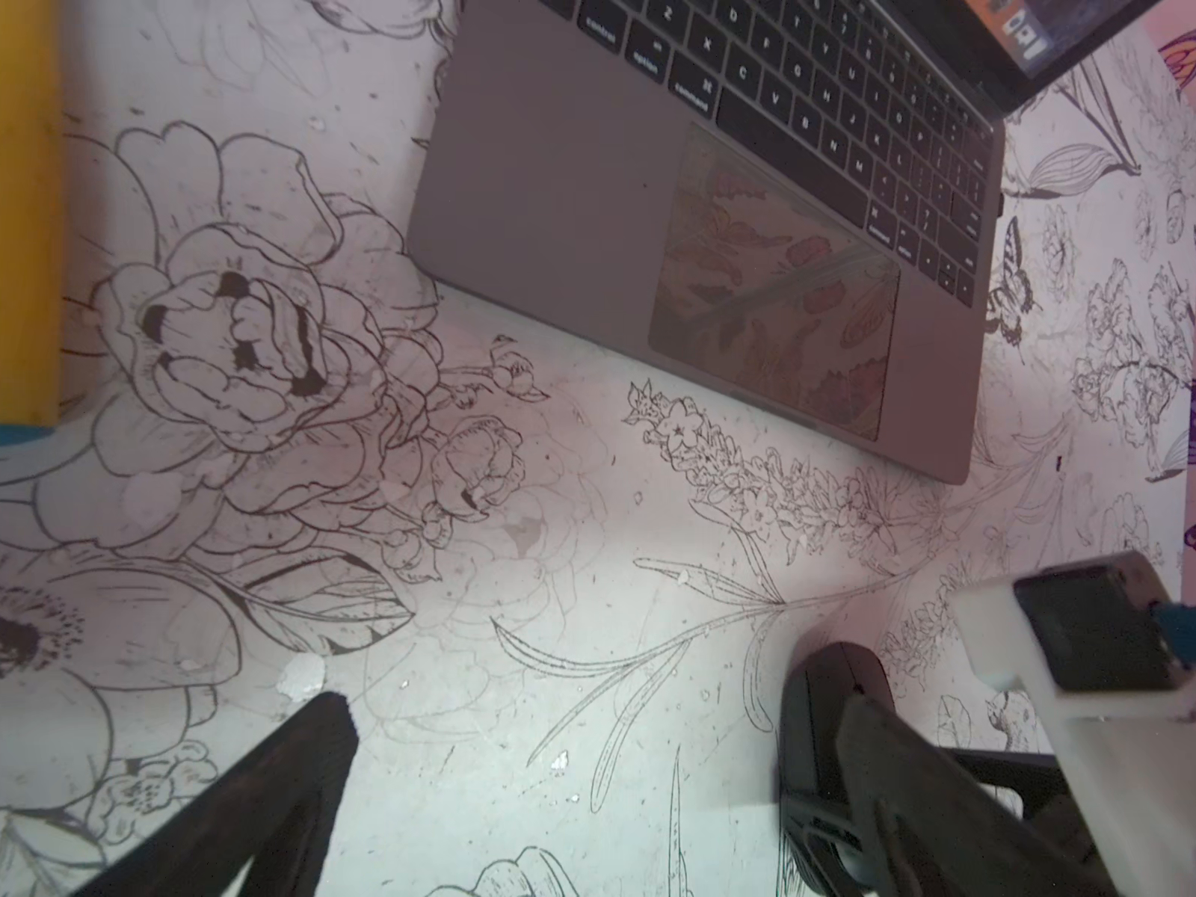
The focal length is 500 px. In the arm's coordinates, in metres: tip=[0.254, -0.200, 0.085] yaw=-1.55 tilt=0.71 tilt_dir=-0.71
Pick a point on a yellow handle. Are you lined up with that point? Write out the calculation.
Yellow handle: at (3, 54)
Going straight down, the gripper lands at: (482, 616)
Offset right in the picture ≈ -0.102 m
Offset up in the picture ≈ 0.123 m
Picture right, in the arm's axes = (cos(yaw), sin(yaw)) = (cos(-1.55), sin(-1.55)) = (0.021, -1.000)
Picture up, in the arm's axes = (-sin(yaw), cos(yaw)) = (1.000, 0.021)
Move = offset right × picture right + offset up × picture up = -0.102 × (0.021, -1.000) + 0.123 × (1.000, 0.021) = (0.121, 0.105) m
Goal = tip + move = (0.254, -0.200) + (0.121, 0.105) = (0.375, -0.095) m
Distance to move = √(0.121² + 0.105²) = 0.160 m
Lined up (within 0.02 m)? 0.160 ≥ 0.02, so no
